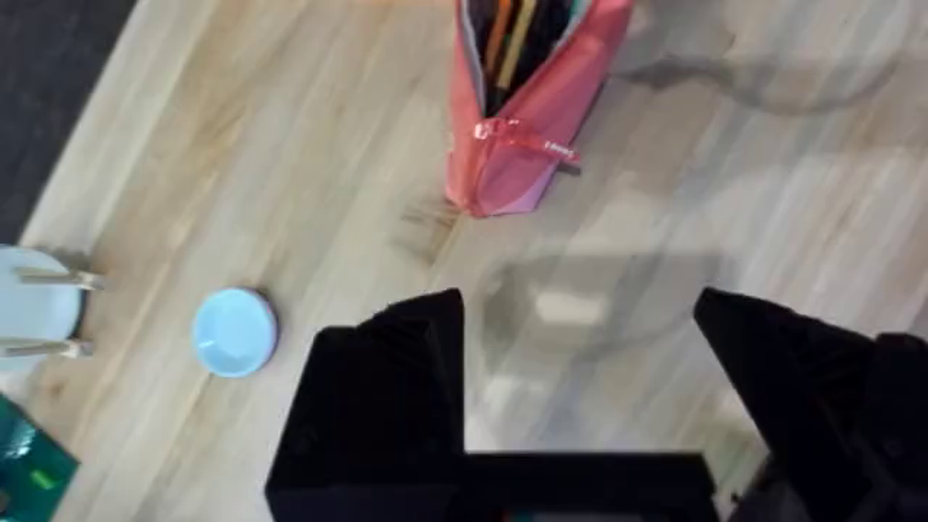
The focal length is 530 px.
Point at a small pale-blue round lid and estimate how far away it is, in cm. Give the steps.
Position in the image: (234, 324)
Edge pixels: (234, 289), (234, 376)
Size in pixels = 376 − 289 = 87 px
Real size ≈ 7.7 cm
Depth = focal length × real size / size in pixels = 530 × 7.7 / 87 = 46.9 cm
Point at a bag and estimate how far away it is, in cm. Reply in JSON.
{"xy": [511, 150], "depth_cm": 36.5}
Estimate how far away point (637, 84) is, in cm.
41.7
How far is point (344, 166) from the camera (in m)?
0.473
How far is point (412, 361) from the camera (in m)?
0.149
